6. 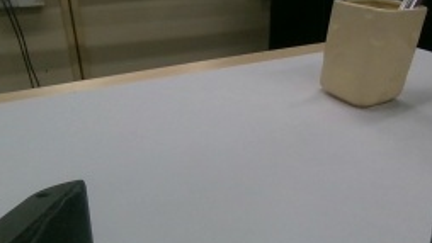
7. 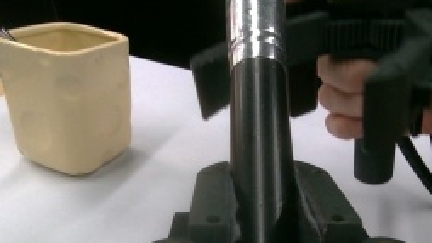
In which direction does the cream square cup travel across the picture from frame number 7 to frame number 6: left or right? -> Right
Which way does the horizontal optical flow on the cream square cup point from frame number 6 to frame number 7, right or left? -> Left
